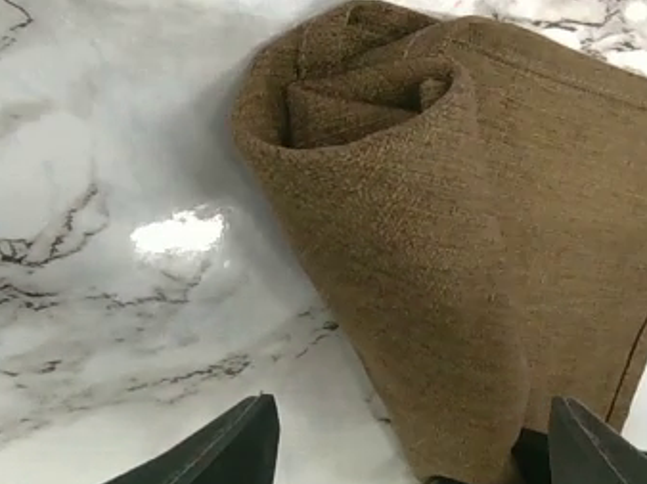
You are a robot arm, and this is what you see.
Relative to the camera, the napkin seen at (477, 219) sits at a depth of 17.2 cm.
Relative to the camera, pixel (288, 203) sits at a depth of 16.8 cm.
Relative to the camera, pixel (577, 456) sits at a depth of 11.5 cm.
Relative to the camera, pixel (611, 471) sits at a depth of 9.6 cm.
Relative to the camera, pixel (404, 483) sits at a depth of 25.1 cm.
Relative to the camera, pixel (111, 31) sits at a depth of 16.6 cm.
